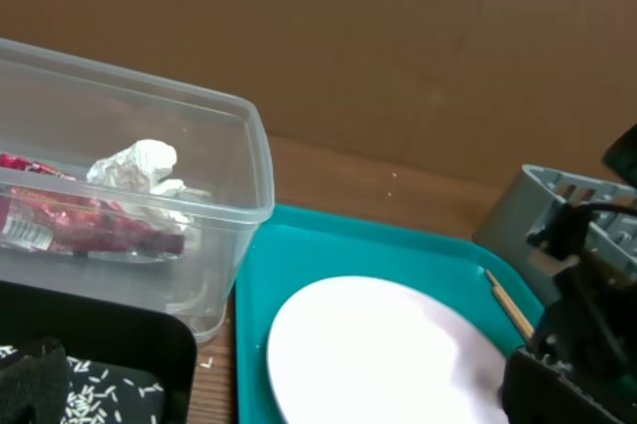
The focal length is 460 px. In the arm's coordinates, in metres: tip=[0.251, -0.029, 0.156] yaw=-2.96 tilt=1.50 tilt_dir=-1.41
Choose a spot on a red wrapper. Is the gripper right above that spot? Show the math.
Red wrapper: at (42, 221)
Spot straight below the gripper: below the picture
Gap right in the picture ≈ -0.105 m
Gap up in the picture ≈ 0.131 m
Picture right, in the arm's axes = (cos(yaw), sin(yaw)) = (cos(-2.96), sin(-2.96)) = (-0.984, -0.181)
Picture up, in the arm's axes = (-sin(yaw), cos(yaw)) = (0.181, -0.984)
Move = gap right * picture right + gap up * picture up = -0.105 * (-0.984, -0.181) + 0.131 * (0.181, -0.984) = (0.127, -0.110) m
New position = tip + move = (0.251, -0.029) + (0.127, -0.110) = (0.378, -0.139) m
Length of the move = sqrt(0.127^2 + (-0.110)^2) = 0.168 m
Lined up (within 0.02 m)? 0.168 >= 0.02, so no
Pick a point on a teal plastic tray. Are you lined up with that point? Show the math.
Teal plastic tray: at (312, 245)
Spot straight below the gripper: below the picture
Gap right in the picture ≈ 0.077 m
Gap up in the picture ≈ 0.285 m
Picture right, in the arm's axes = (cos(yaw), sin(yaw)) = (cos(-2.96), sin(-2.96)) = (-0.984, -0.181)
Picture up, in the arm's axes = (-sin(yaw), cos(yaw)) = (0.181, -0.984)
Move = gap right * picture right + gap up * picture up = 0.077 * (-0.984, -0.181) + 0.285 * (0.181, -0.984) = (-0.024, -0.294) m
New position = tip + move = (0.251, -0.029) + (-0.024, -0.294) = (0.227, -0.323) m
Length of the move = sqrt((-0.024)^2 + (-0.294)^2) = 0.295 m
Lined up (within 0.02 m)? 0.295 >= 0.02, so no
